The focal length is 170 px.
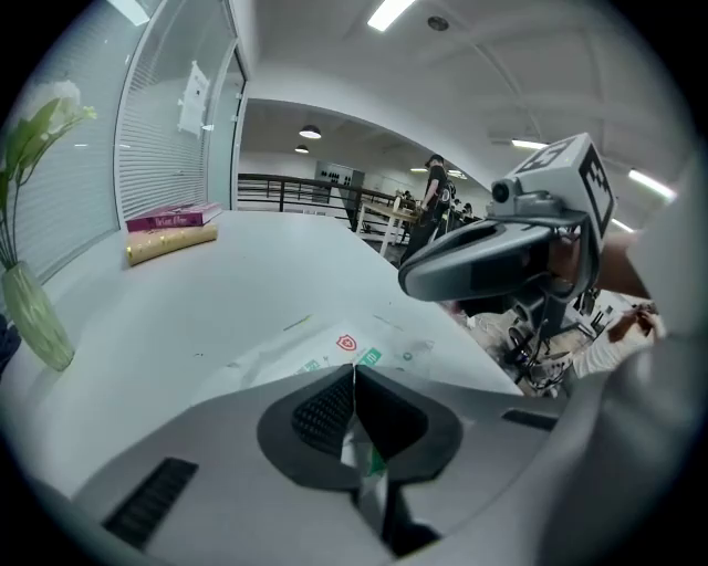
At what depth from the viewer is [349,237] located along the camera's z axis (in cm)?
55.8

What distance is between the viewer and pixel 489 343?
4.789 feet

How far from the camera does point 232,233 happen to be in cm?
40.4

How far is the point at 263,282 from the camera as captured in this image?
0.25 meters

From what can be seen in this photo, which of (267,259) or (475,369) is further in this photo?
(267,259)

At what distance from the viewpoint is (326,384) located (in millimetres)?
80

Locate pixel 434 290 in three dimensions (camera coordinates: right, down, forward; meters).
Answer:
(0.048, 0.004, 0.093)

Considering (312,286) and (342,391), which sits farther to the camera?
(312,286)

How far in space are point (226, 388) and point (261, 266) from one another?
240 mm

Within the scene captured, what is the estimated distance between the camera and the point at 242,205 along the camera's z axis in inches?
102.82

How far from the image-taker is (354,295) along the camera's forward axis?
26.8cm

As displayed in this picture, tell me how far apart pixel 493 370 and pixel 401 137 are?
12.352 ft

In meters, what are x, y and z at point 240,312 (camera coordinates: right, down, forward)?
(-0.141, 0.037, 0.186)

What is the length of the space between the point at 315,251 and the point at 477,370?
387 millimetres

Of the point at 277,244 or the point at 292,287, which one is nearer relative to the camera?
the point at 292,287

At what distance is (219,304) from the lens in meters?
0.19

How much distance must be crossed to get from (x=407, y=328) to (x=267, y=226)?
21.12 inches
